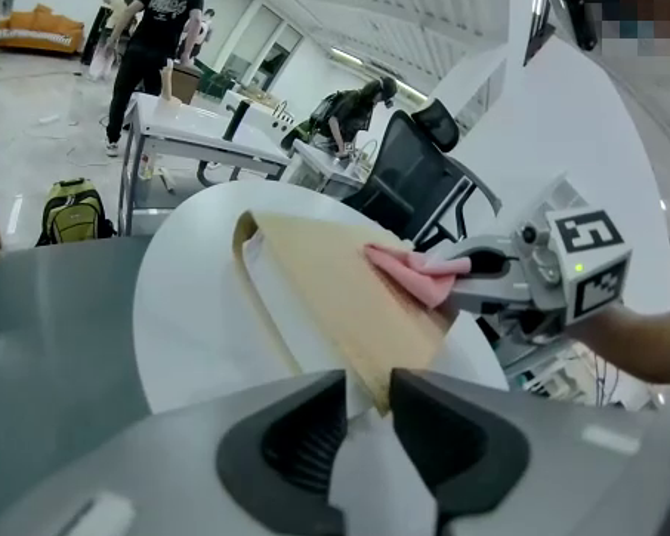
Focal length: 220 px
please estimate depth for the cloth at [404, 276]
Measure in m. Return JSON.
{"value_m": 0.19}

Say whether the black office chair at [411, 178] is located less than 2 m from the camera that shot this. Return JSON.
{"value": true}

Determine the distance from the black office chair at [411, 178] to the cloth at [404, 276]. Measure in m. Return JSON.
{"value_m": 1.22}

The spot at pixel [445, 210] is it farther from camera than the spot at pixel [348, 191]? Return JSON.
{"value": false}

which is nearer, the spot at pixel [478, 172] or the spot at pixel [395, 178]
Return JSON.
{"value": "spot at pixel [395, 178]"}

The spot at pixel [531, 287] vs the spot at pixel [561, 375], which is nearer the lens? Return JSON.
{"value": "spot at pixel [531, 287]"}

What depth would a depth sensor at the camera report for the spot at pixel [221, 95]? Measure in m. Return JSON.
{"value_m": 4.34}

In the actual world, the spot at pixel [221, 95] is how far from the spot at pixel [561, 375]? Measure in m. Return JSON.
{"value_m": 8.17}

